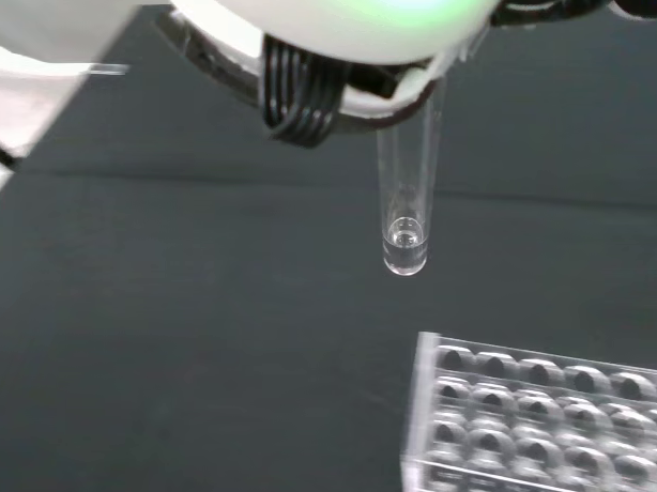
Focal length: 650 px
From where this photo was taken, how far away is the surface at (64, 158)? approximately 67.2 cm
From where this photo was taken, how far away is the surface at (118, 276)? approximately 55.2 cm
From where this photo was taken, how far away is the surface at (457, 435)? approximately 41.3 cm
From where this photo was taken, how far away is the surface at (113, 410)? approximately 46.5 cm
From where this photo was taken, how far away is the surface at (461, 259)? approximately 52.5 cm
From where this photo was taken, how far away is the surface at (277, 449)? approximately 43.1 cm
